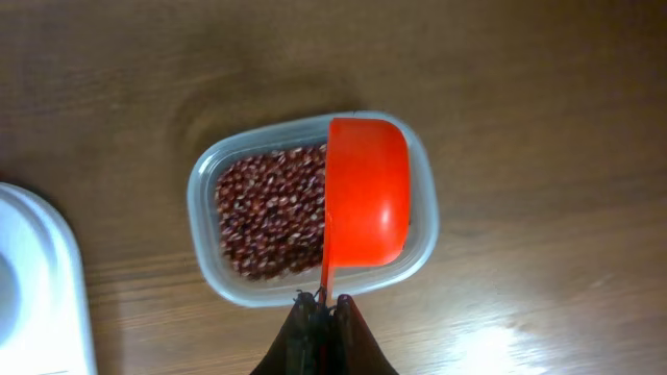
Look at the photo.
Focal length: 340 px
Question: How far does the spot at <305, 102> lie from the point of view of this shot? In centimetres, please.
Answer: 30

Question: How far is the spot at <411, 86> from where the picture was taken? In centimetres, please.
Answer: 30

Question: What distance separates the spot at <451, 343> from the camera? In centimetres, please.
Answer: 29

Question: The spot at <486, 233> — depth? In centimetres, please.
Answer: 29

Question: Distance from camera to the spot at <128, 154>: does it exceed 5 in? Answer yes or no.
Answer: yes

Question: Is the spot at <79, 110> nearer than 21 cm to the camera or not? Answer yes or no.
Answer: no

